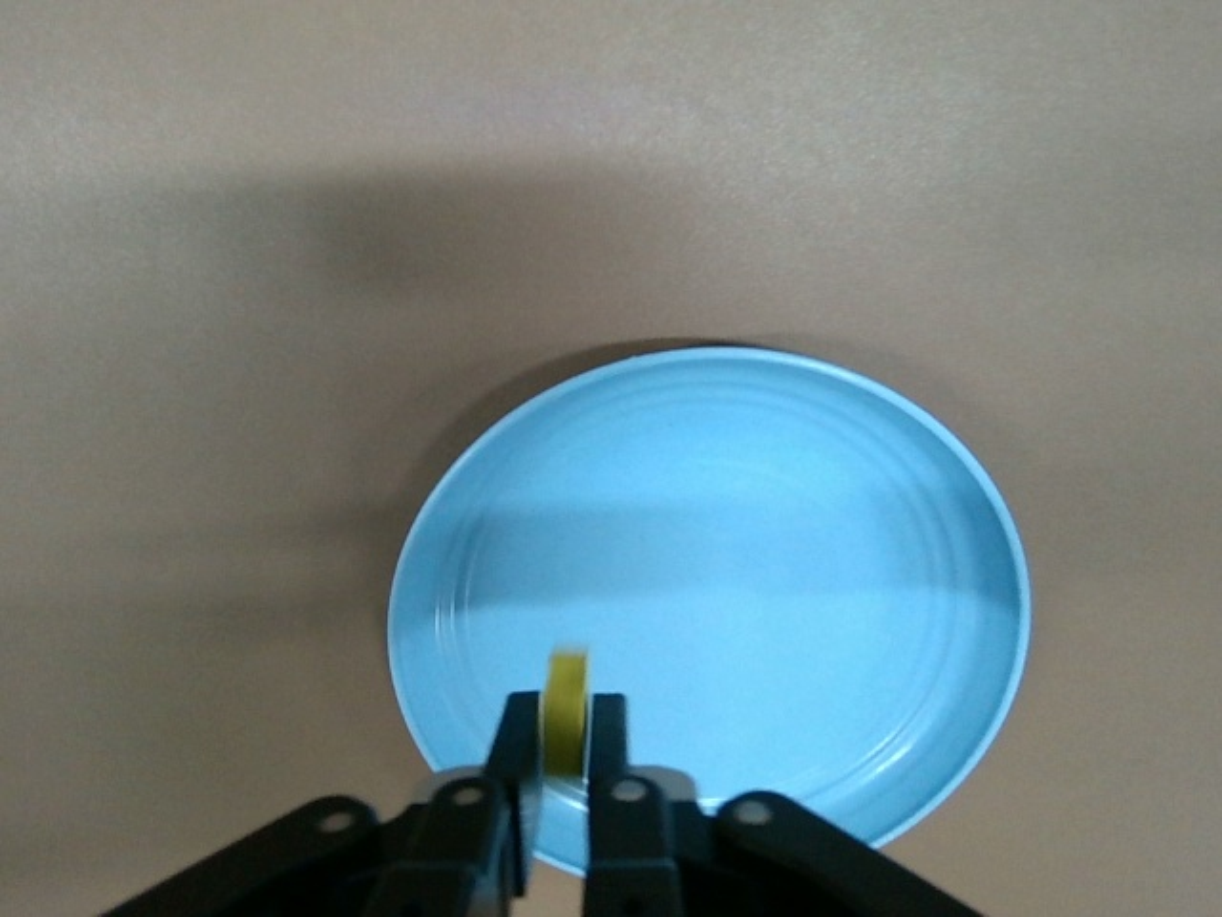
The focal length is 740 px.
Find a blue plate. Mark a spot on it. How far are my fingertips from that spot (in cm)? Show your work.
Where the fingertips would meet: pixel (566, 730), depth ≈ 16.4 cm
Blue plate: pixel (774, 553), depth ≈ 23.7 cm
Ahead = object depth - fingertip depth = 23.7 - 16.4 = 7.3 cm
Right of the fingertips ≈ 6.2 cm
Down from the fingertips ≈ -3.0 cm
Straight-line distance = √(ahead² + right² + down²) = √(7.3² + 6.2² + (-3.0)²) = 10.0 cm
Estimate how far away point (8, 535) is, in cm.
24.1
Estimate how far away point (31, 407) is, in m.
0.226
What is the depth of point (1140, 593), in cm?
24.5
